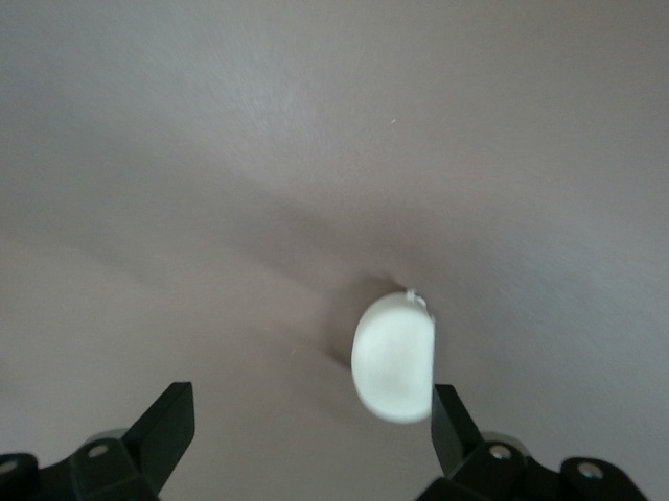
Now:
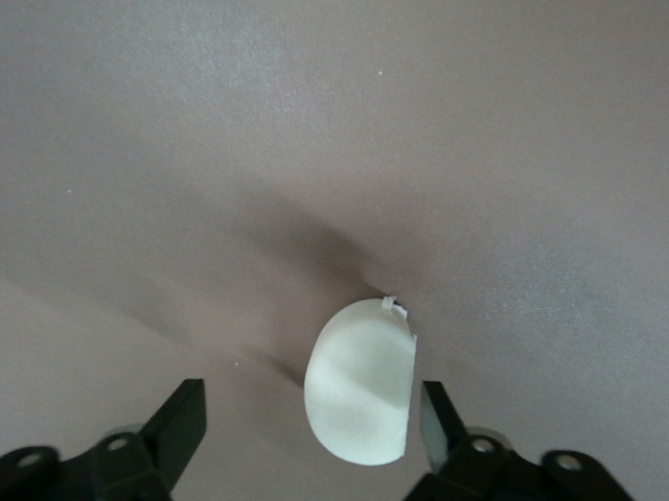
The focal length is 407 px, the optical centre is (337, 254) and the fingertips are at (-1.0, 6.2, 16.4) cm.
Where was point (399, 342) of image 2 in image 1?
[422, 326]
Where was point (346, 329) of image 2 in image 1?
[377, 314]
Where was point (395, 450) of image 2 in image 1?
[425, 408]
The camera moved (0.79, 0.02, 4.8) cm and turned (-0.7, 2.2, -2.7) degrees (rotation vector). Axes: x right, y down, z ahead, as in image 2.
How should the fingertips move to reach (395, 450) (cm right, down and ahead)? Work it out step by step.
Same point in image 1: (425, 408)
Lens distortion: small
With the camera's turn undone = (425, 408) rotated by (0.7, -2.2, 2.7) degrees = (401, 405)
Parallax in y = 405 − 450 = -45 px
Pixels from centre = 405 − 254 = 151 px
Depth = (focal length × move down − pixels from centre × move ahead) ÷ parallax = (407 × 0.02 − 151 × 4.8) ÷ (-45) = (8.14 − 724.8) ÷ (-45) = -716.66 ÷ (-45) = 15.9 cm
Right of the camera = (x − centre x) × depth ÷ focal length = (395 − 337) × 15.9 ÷ 407 = 2.3 cm
Down from the camera = (y − centre y) × depth ÷ focal length = (450 − 254) × 15.9 ÷ 407 = 7.7 cm
From the fingertips = (right, down, depth) − fingertips = (2.3, 7.7, 15.9) − (-1.0, 6.2, 16.4) = (3.3, 1.5, -0.5) cm
Would the fingertips close on that exact spot? maybe
